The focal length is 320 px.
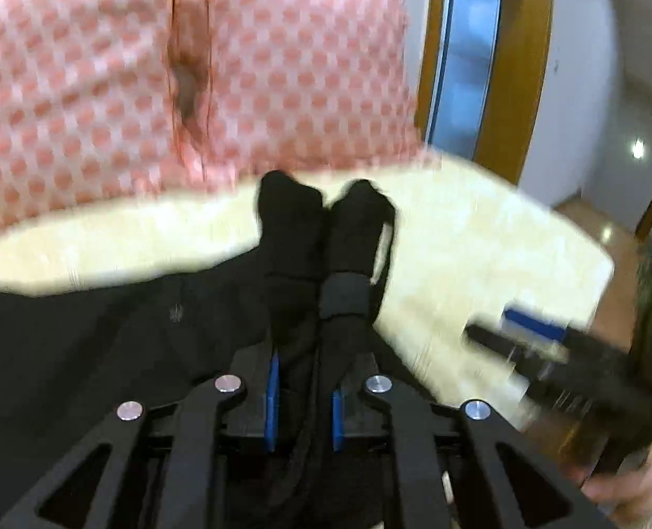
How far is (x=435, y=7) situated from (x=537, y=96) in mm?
999

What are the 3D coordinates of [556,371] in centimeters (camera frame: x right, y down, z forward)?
(11.8, 5.6, 12.7)

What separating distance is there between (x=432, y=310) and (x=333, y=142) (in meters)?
0.335

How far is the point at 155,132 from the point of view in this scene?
38.2cm

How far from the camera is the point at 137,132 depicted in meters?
0.362

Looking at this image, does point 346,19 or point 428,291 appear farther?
point 346,19

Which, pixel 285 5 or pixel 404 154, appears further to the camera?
pixel 404 154

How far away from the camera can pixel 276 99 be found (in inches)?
16.91

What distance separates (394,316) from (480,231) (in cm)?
23.1

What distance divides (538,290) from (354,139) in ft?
1.210

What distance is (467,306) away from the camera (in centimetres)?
28.3

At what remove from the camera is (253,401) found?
71 mm

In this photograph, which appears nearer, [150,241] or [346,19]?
[150,241]

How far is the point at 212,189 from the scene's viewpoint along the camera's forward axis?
41.1cm

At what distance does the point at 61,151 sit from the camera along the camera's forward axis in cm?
30.1

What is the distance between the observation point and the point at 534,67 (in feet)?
3.804

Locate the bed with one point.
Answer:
(479, 267)

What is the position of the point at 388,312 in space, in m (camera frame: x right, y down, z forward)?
(0.053, 0.041, 0.268)
